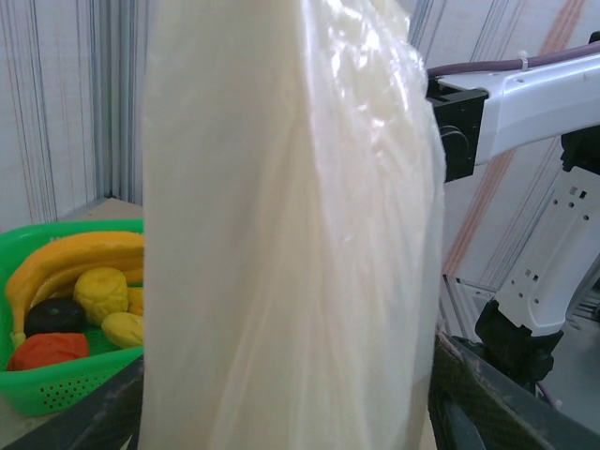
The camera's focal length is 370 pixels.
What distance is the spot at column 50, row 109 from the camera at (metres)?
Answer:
It's roughly 0.62 m from the lens.
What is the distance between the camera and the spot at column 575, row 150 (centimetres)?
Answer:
The camera is 36 cm from the spot at column 575, row 150.
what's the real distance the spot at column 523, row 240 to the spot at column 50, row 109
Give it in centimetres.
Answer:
The distance is about 93 cm.
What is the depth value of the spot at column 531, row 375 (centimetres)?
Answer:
About 44 cm.
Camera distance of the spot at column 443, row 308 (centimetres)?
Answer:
That's 69 cm.
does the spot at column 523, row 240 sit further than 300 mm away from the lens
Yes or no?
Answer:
yes
